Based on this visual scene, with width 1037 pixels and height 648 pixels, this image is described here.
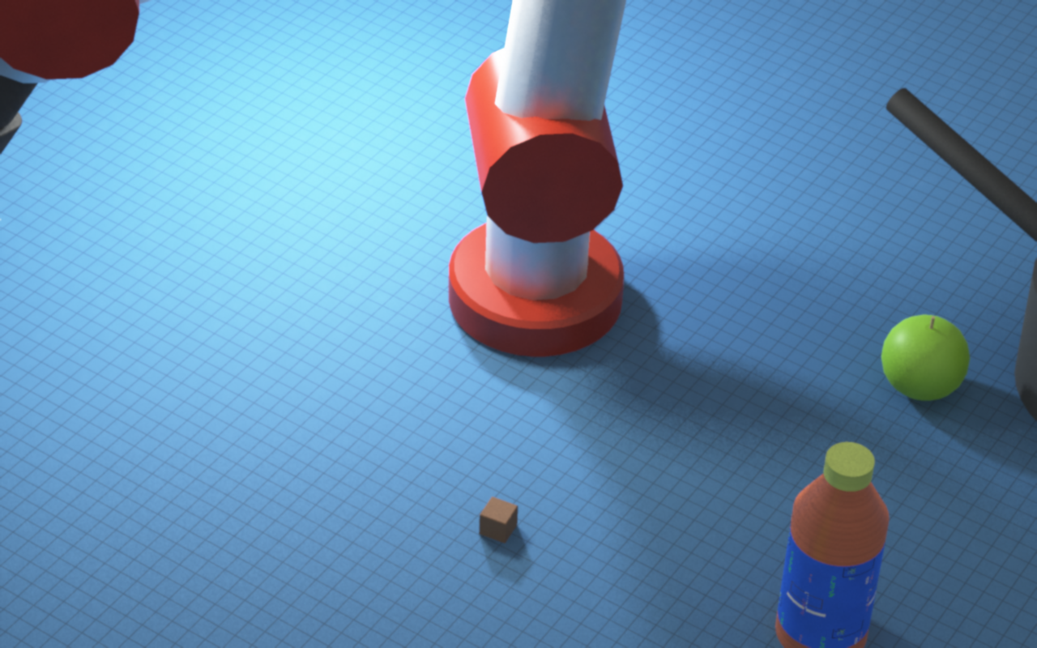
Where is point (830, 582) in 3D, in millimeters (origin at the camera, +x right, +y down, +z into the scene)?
(196, 162, 1582)

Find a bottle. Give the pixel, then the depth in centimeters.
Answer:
(834, 555), 156.5 centimeters

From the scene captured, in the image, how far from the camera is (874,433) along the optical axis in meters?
1.80

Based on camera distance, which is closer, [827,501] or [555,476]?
[827,501]

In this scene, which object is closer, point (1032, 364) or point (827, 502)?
point (827, 502)

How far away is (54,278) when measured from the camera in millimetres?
1892

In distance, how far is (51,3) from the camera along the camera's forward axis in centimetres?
155.5

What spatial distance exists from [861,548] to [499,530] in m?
0.26

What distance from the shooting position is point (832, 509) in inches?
61.28

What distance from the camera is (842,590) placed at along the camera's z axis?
62.44 inches

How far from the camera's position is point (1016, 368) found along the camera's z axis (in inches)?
72.40

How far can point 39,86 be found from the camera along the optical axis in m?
2.07

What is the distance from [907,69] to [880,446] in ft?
1.50

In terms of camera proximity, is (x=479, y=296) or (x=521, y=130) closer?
(x=521, y=130)

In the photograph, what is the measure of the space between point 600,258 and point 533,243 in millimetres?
89

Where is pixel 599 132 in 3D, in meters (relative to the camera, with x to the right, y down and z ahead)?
(0.056, -0.132, 1.739)

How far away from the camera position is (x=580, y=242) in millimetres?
1821

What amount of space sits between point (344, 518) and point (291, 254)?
280 mm
